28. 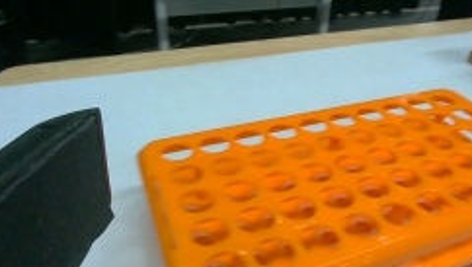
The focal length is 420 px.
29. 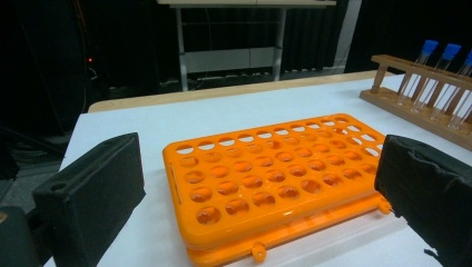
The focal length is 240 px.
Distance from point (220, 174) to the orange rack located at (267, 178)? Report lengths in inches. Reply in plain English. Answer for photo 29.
From the orange rack located at (267, 178) to point (220, 174) it is 1.7 inches.

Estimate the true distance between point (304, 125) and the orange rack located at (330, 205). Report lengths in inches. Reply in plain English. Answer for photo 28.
The straight-line distance between point (304, 125) and the orange rack located at (330, 205) is 3.0 inches.

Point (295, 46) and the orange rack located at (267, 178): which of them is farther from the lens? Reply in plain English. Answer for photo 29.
Of point (295, 46) and the orange rack located at (267, 178), the more remote from the camera is point (295, 46).

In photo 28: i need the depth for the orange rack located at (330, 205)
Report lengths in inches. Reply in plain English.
From where the picture was taken, the orange rack located at (330, 205) is about 8.8 inches away.

